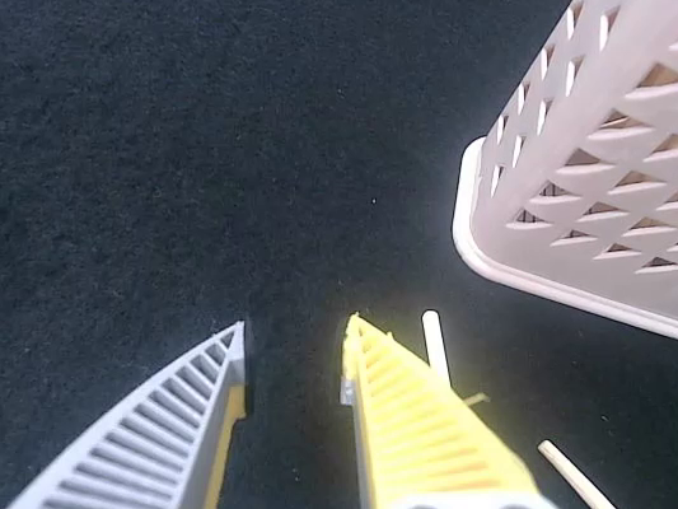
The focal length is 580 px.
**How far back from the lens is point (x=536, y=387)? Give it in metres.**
0.200

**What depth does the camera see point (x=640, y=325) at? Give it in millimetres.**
220

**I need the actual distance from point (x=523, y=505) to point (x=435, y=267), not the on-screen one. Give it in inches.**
5.6

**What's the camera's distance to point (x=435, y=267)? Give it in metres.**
0.215

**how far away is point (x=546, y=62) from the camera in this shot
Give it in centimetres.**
19.9

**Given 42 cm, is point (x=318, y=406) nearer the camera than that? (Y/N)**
Y

